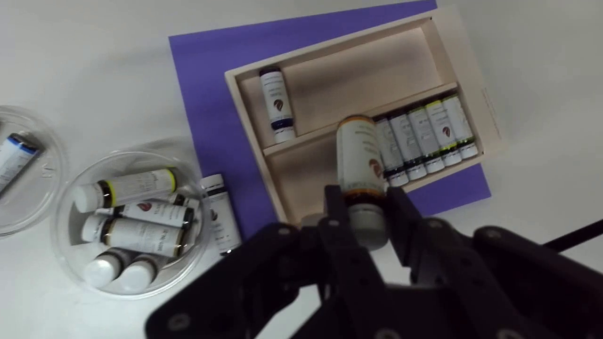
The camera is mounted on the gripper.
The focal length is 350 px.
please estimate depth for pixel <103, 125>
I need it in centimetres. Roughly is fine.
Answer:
34 cm
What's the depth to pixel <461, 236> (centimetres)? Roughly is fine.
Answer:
13 cm
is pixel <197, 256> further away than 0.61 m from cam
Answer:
no
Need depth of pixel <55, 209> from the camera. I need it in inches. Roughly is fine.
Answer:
13 in
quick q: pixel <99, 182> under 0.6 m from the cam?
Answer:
yes
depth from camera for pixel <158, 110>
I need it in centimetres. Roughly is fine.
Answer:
35 cm
